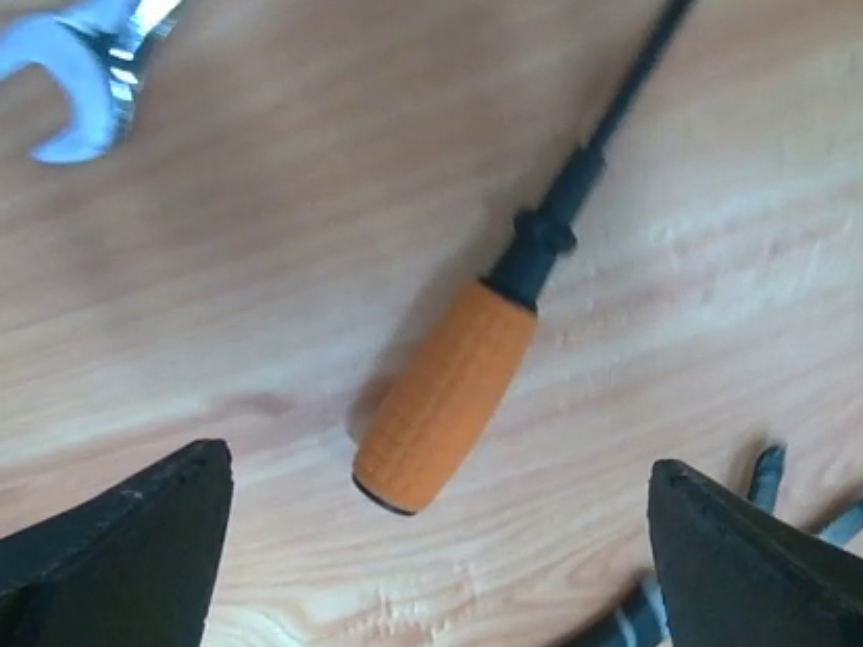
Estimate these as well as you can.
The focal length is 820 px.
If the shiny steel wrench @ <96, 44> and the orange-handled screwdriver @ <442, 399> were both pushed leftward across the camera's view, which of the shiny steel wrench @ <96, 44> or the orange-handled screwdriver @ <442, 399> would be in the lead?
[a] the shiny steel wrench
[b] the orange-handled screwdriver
a
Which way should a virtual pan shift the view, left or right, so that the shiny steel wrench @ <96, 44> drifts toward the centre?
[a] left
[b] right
a
